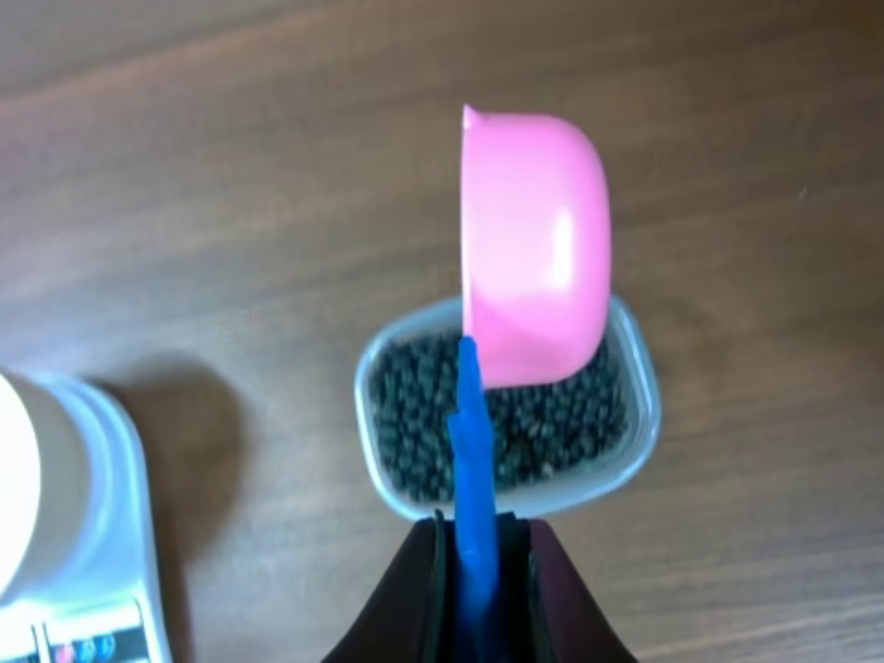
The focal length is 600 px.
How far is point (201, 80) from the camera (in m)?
0.472
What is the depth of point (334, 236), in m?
0.432
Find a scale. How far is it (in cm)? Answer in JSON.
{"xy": [89, 619], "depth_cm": 37.6}
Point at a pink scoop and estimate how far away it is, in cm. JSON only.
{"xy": [535, 205], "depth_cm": 13.1}
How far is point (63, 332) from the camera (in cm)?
44.3
